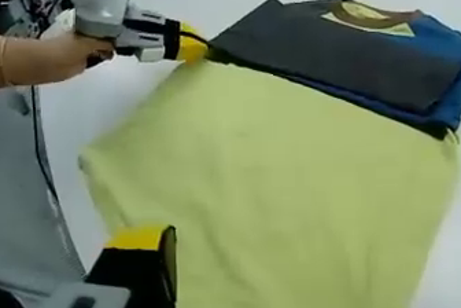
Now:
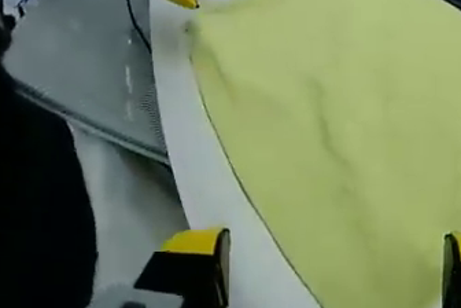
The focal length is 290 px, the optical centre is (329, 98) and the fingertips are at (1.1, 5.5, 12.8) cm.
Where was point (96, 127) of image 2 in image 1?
[37, 292]
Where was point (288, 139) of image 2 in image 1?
[192, 270]
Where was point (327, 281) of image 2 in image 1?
out of view
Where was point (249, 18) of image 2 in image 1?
[130, 147]
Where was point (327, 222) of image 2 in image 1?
out of view
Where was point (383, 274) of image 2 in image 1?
out of view
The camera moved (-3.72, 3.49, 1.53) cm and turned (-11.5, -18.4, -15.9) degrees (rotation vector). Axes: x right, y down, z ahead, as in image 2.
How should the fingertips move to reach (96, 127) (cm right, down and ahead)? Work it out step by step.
Match in image 1: (37, 292)
Lens distortion: too large to triangulate
Depth by eye ≈ 17.1 cm
Right of the camera ≈ -18.1 cm
Down from the camera ≈ 2.2 cm
From the fingertips = (right, down, depth) - fingertips = (-18.1, 2.2, 17.1) - (1.1, 5.5, 12.8) = (-19.2, -3.3, 4.3) cm
Would the fingertips close on that exact spot? no
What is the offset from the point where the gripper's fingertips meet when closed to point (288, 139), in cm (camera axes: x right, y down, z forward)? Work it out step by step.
Match in image 1: (192, 270)
Lens distortion: too large to triangulate
Depth by eye ≈ 19.4 cm
Right of the camera = (x - centre x) × depth / focal length = (288 - 329) × 19.4 / 290 = -2.7 cm
Down from the camera = (y - centre y) × depth / focal length = (139 - 98) × 19.4 / 290 = 2.7 cm
From the fingertips = (right, down, depth) - fingertips = (-2.7, 2.7, 19.4) - (1.1, 5.5, 12.8) = (-3.8, -2.8, 6.6) cm
Would the fingertips close on that exact spot? no
